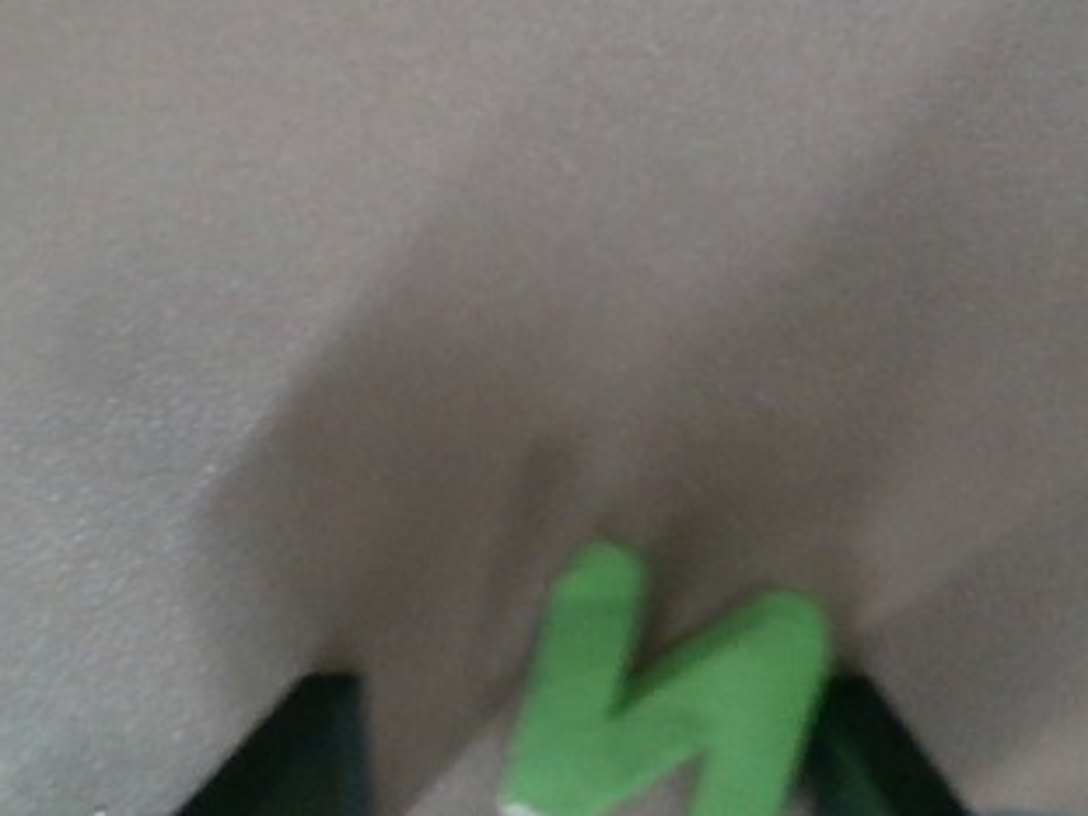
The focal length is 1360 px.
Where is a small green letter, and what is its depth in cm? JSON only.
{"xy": [725, 702], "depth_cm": 14.3}
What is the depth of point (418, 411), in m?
0.146
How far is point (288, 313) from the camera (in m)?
0.145
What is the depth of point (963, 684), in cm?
14.9
